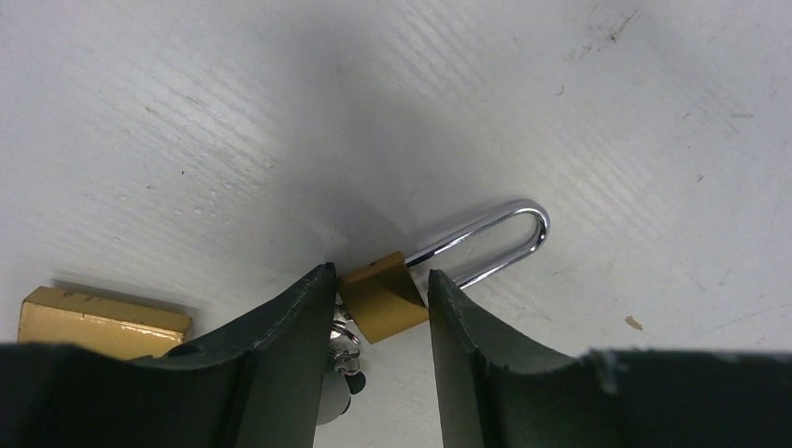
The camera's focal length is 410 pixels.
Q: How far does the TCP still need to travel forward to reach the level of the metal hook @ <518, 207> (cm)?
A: about 1.8 centimetres
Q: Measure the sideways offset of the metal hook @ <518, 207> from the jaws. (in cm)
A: 5.0 centimetres right
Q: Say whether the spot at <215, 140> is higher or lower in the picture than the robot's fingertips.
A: higher
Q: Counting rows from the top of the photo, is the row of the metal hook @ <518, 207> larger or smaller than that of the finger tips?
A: smaller
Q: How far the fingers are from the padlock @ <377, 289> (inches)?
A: about 0.3 inches
